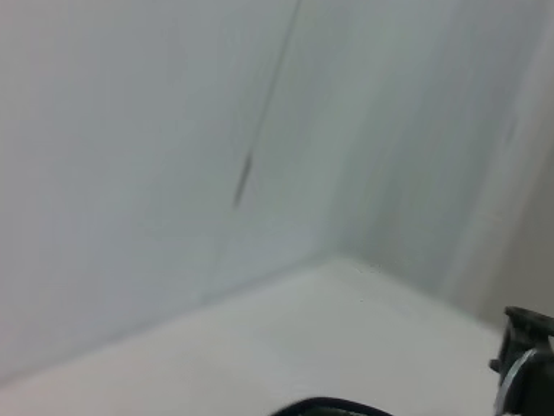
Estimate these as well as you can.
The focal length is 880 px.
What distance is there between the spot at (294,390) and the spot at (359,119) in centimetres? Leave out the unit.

27.4

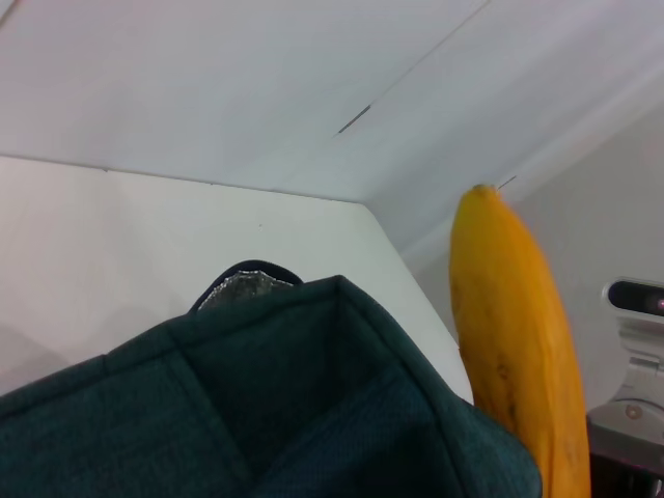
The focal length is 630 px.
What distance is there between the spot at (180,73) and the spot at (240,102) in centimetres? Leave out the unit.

7.5

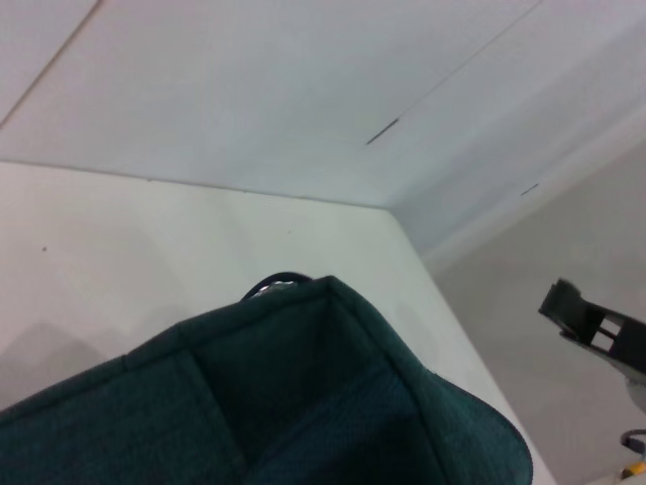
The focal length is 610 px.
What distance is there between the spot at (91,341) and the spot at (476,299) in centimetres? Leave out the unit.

126.8

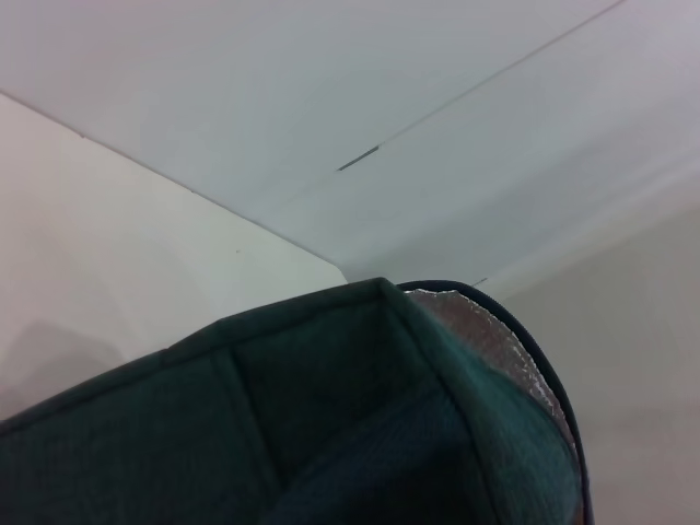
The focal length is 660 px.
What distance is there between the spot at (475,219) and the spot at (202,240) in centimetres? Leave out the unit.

48.2

